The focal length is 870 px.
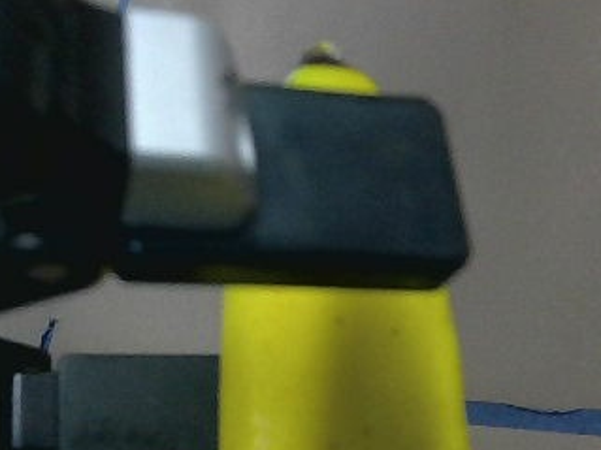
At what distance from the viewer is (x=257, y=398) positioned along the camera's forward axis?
10.6 centimetres

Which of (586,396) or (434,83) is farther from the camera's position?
(434,83)

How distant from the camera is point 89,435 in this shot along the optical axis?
15.8cm

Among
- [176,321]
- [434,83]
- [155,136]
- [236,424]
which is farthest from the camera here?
[176,321]

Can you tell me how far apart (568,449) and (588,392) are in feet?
0.075

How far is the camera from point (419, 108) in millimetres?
97

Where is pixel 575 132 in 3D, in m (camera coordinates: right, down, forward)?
(0.115, -0.038, 0.376)

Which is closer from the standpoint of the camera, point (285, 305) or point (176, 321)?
point (285, 305)

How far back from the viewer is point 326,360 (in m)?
0.107

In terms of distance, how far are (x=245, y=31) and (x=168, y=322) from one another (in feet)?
0.577

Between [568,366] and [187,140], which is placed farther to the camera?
[568,366]

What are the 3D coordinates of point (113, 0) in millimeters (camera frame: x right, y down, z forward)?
(-126, -151, 594)

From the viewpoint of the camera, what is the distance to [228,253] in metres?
0.084

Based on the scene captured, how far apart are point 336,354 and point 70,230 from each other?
0.135ft

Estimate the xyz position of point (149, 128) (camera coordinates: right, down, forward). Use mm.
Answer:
(-13, -8, 77)

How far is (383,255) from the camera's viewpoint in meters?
0.088

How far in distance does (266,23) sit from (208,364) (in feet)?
1.199

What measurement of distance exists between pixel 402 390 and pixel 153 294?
380mm

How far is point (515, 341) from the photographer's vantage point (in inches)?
14.03

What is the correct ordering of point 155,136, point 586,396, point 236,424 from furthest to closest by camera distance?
point 586,396 → point 236,424 → point 155,136

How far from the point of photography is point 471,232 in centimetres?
38.5

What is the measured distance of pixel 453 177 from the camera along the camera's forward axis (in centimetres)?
9.4

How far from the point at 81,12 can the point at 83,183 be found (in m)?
0.015
